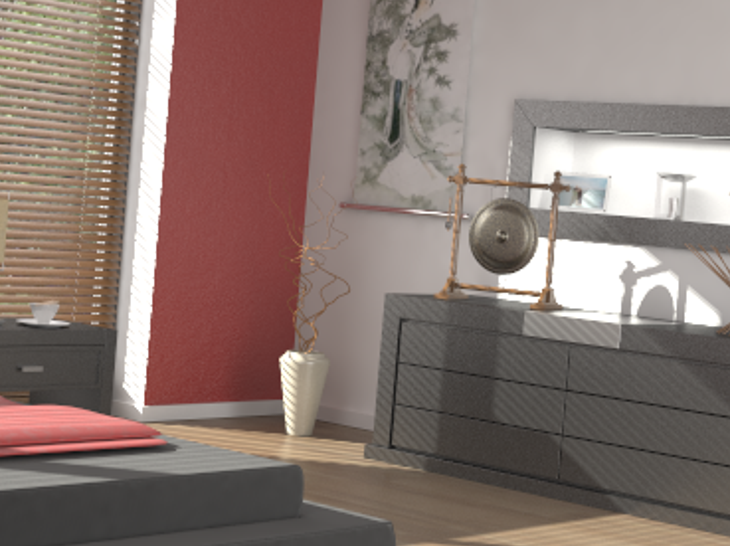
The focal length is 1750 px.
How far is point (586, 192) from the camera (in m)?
6.66
